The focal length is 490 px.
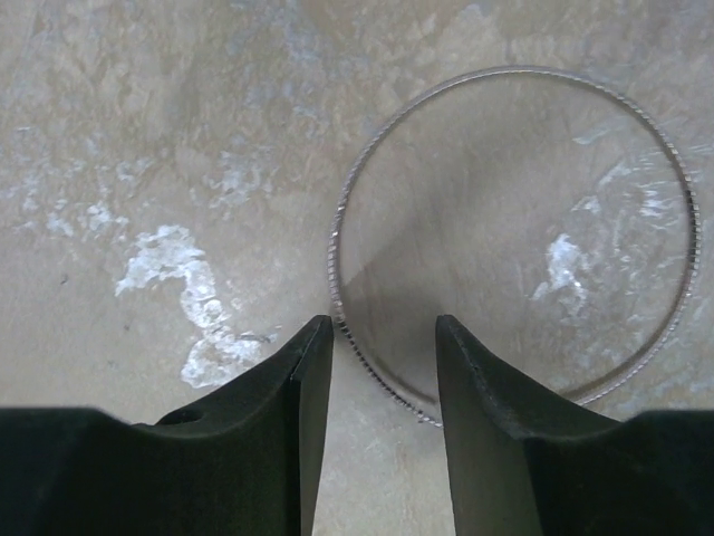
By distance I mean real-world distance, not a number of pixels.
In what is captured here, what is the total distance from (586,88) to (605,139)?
0.015 m

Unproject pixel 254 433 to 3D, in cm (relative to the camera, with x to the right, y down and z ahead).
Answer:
(-1.4, 2.2, 6.6)

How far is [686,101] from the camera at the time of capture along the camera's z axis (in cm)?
12.8

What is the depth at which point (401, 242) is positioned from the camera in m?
0.147

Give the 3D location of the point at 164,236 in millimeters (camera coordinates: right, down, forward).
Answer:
(-61, -10, 157)

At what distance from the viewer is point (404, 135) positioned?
0.140m

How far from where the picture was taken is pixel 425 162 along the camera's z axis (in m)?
0.141

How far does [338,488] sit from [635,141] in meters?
0.147

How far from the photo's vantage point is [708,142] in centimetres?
12.9

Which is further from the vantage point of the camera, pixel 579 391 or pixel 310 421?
pixel 579 391

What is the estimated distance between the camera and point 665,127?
13.0 centimetres

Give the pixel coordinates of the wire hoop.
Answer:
(334, 251)

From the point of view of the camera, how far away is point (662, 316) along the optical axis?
14.1cm

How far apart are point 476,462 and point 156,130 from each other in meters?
0.130

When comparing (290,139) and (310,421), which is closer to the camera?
(310,421)

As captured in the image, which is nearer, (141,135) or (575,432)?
(575,432)

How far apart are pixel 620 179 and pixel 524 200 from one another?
0.091 feet

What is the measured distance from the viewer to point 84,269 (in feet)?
0.537
